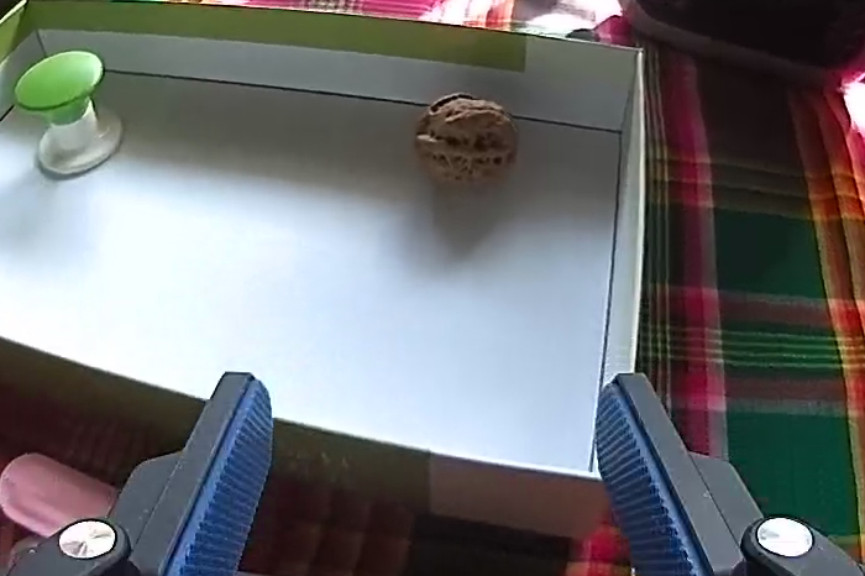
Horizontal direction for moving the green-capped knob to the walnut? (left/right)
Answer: Right.
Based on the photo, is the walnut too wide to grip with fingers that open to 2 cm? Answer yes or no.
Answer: Yes.
